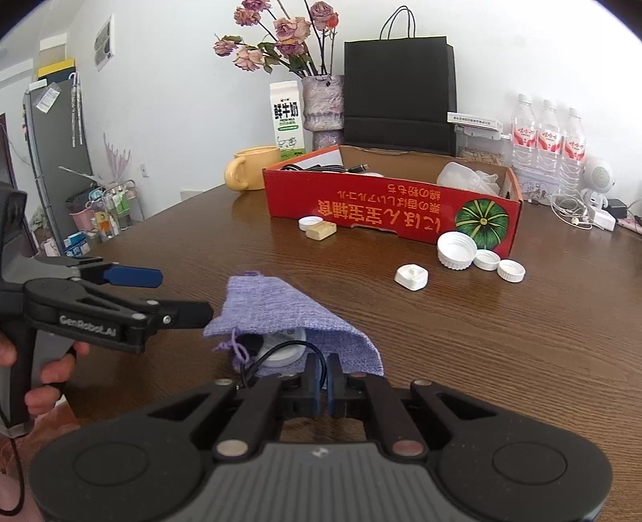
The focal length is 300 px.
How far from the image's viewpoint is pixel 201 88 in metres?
0.92

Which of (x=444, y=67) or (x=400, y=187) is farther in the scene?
(x=444, y=67)

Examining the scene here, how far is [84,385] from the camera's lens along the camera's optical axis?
0.18m

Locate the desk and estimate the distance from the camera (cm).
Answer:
[501,341], 19.3 cm

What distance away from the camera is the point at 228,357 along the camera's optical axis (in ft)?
0.67

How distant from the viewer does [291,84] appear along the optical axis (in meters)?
0.62

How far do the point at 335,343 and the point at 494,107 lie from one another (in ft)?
2.26

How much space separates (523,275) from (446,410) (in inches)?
10.57

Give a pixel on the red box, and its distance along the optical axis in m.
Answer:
(393, 209), 0.321 m

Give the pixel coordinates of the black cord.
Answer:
(295,343)

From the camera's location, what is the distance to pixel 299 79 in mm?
721

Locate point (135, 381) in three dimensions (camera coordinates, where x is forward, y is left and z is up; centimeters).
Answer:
(18.4, 14.0, -6.8)

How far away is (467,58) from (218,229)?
0.67m

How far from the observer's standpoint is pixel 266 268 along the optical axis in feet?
0.99

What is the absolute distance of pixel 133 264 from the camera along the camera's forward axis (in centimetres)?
34.3

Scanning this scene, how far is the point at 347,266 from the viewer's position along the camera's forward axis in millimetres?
294

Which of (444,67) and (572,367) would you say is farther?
(444,67)

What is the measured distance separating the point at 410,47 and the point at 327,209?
45.9 centimetres

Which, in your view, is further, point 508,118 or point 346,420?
point 508,118

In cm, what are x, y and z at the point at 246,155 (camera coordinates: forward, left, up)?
(52.1, 14.6, 25.9)
